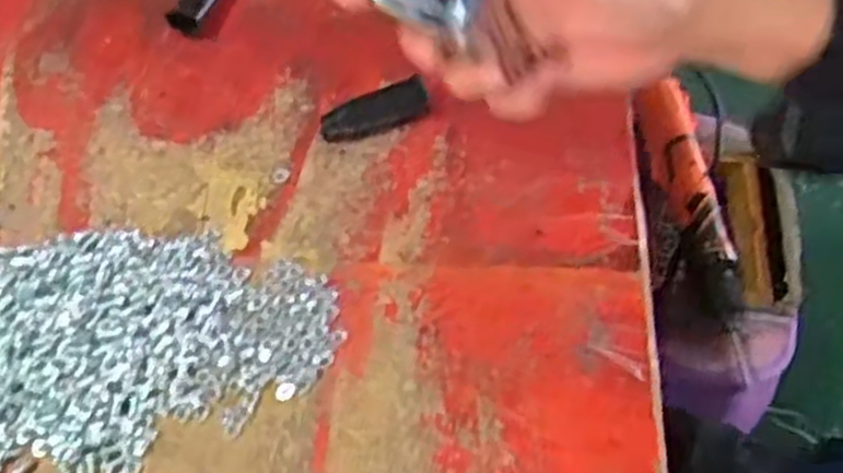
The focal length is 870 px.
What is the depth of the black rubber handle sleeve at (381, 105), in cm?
49.8
